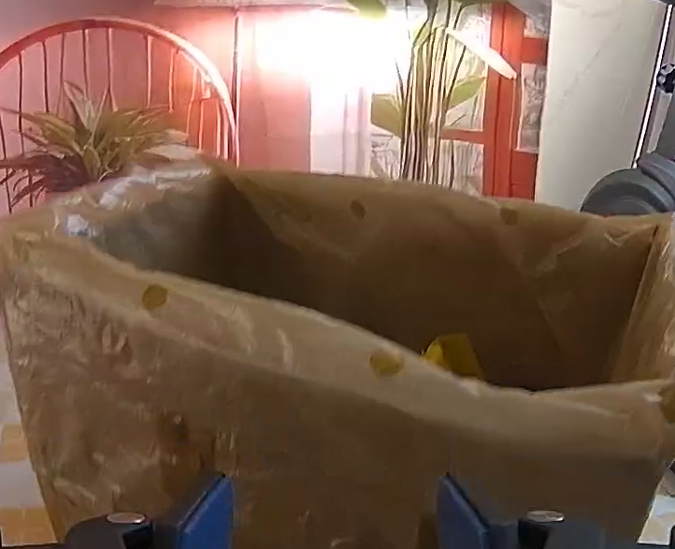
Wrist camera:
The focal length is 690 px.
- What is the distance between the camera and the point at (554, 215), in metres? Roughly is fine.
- I'd estimate 0.36 m.
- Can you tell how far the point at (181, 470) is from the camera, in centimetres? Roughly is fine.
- Somewhere near 27 cm.
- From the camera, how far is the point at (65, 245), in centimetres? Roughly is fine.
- Approximately 27 cm.
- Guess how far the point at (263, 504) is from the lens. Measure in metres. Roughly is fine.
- It's roughly 0.25 m from the lens.
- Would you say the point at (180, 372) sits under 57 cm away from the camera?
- yes
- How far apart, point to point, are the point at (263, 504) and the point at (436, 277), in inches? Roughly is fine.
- That's roughly 7 in.
